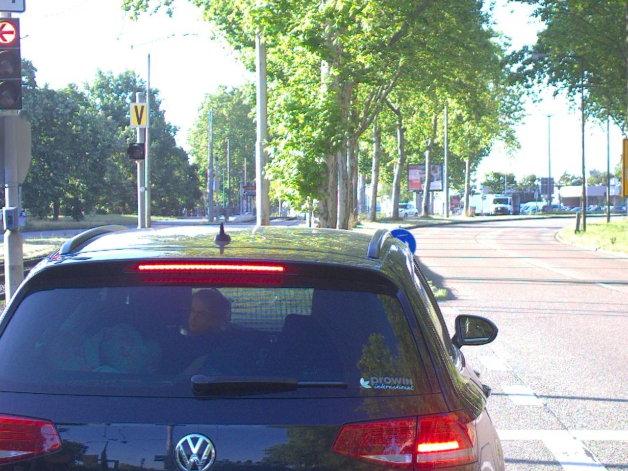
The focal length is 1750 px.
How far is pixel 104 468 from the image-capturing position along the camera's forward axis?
473 cm

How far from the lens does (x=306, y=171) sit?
133 ft

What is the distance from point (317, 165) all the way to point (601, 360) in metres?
23.1

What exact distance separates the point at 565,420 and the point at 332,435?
26.6ft

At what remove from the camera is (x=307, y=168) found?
4103 cm

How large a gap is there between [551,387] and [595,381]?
73 cm

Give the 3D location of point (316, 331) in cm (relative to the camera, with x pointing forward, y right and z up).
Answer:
(499, 1, -27)

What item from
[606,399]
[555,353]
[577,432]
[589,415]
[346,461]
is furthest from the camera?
[555,353]

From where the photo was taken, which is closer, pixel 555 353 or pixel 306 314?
pixel 306 314

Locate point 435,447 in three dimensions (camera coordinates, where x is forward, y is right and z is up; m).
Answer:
(4.82, 0.34, -0.58)

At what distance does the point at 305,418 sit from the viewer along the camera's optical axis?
4.80 m

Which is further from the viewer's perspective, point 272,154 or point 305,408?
point 272,154

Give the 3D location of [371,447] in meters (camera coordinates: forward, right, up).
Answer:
(4.74, 0.16, -0.57)

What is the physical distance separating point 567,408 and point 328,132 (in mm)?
27992

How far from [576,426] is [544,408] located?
3.68ft

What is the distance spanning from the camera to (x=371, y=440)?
4.85 m

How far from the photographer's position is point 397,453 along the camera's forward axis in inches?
189

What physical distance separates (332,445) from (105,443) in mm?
622

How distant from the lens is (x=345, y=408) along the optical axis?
4763 millimetres

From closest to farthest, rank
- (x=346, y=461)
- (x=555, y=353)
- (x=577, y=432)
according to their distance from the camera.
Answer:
(x=346, y=461) → (x=577, y=432) → (x=555, y=353)

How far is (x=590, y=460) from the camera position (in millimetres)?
10693

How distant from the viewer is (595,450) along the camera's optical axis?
11.1 m

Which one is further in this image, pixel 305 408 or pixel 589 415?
pixel 589 415
